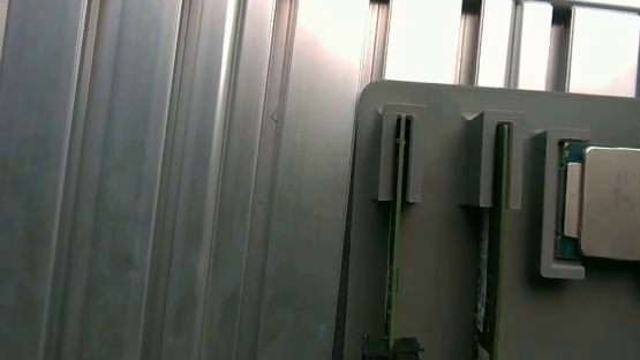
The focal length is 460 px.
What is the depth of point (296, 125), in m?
0.192
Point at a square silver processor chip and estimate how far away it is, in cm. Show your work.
Pixel: (631, 184)
Edges: (627, 260), (631, 149)
Apparent size = √((631 - 627)² + (260 - 149)²) = 111 px
True size ≈ 4.3 cm
Depth = focal length · true size / apparent size = 460 · 4.3 / 111 = 17.8 cm
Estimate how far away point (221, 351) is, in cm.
18.8
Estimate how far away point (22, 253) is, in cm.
18.6
